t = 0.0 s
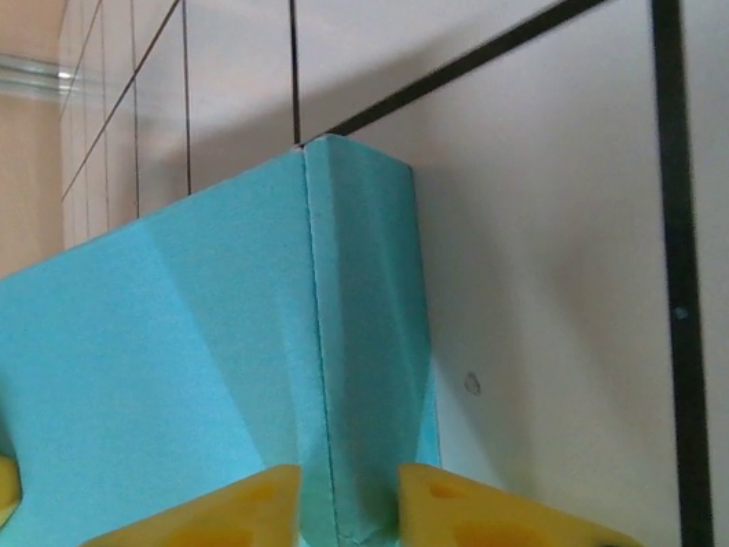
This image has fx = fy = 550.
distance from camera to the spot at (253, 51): 7 inches
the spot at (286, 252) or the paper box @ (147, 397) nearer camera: The spot at (286, 252)
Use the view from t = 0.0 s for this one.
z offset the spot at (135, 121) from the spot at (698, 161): 10 inches
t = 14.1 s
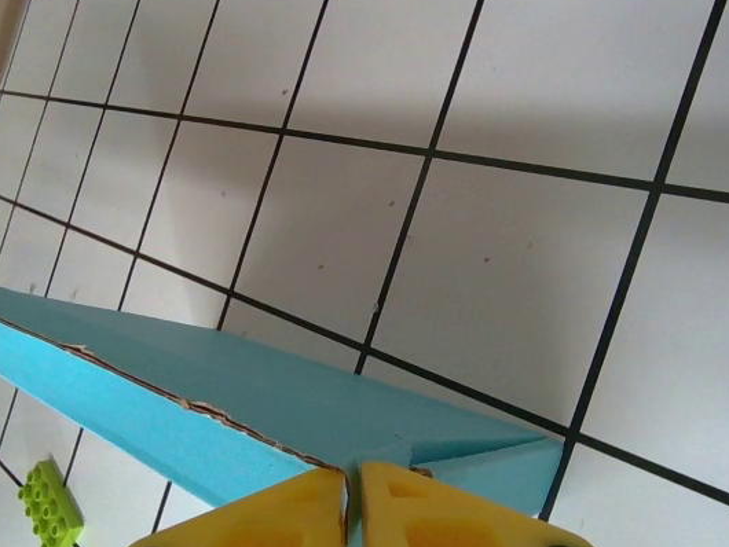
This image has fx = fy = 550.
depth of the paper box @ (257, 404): 5 inches
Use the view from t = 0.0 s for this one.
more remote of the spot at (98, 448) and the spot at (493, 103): The spot at (98, 448)
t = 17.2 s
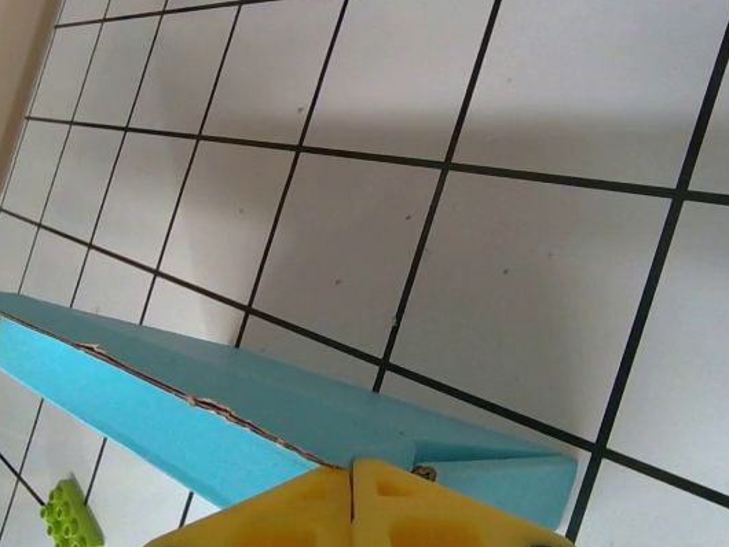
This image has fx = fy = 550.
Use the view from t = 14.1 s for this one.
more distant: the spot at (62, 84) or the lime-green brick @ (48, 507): The spot at (62, 84)
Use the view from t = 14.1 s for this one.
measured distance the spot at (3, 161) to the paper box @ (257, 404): 21 inches
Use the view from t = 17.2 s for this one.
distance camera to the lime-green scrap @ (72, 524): 14 inches
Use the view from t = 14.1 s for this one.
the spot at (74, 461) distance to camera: 14 inches
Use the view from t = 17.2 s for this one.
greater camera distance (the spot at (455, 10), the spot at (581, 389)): The spot at (455, 10)
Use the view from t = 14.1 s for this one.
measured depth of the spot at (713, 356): 8 inches
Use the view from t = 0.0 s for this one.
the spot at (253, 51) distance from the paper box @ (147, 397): 5 inches
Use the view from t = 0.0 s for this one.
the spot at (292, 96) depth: 6 inches
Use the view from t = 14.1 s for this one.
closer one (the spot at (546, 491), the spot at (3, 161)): The spot at (546, 491)
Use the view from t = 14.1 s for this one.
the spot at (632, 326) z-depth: 8 inches
